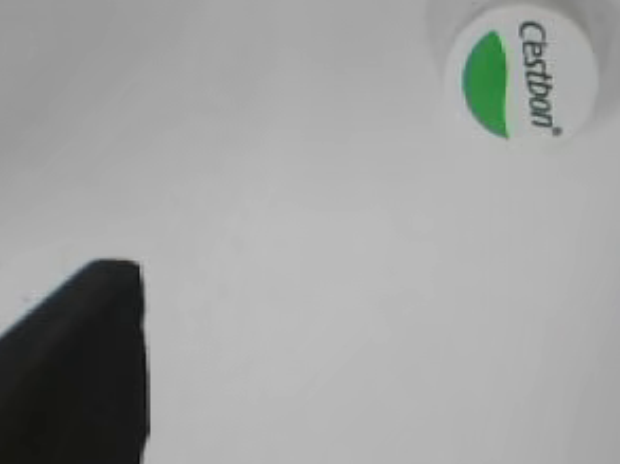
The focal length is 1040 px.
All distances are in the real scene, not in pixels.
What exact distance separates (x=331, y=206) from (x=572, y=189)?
0.162 ft

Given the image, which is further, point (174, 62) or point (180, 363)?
point (180, 363)

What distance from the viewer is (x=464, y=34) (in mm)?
187

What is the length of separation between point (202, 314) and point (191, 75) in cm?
5.2

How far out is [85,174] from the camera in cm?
22.3

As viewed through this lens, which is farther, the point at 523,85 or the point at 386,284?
the point at 386,284

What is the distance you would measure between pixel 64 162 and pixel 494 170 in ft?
0.292

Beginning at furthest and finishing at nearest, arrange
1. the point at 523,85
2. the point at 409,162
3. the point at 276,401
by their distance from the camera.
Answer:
the point at 276,401, the point at 409,162, the point at 523,85

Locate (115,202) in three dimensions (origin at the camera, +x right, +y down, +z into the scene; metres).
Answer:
(-0.040, -0.007, 0.224)

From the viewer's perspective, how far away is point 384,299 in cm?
22.0

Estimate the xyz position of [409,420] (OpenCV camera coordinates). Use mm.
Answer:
(22, 40, 228)

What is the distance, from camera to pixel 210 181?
21.9 cm

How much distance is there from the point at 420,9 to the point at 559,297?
0.066 metres

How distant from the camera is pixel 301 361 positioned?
228 millimetres

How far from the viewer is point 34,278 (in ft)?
0.763

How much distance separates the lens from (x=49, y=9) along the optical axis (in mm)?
213

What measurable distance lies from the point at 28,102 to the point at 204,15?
0.136ft

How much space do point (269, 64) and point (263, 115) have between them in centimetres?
1.1

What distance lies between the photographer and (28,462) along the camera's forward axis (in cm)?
9.5

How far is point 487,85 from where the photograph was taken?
189 millimetres

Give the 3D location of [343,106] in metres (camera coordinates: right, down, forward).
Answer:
(0.007, -0.025, 0.208)

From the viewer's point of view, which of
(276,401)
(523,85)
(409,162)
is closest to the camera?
(523,85)
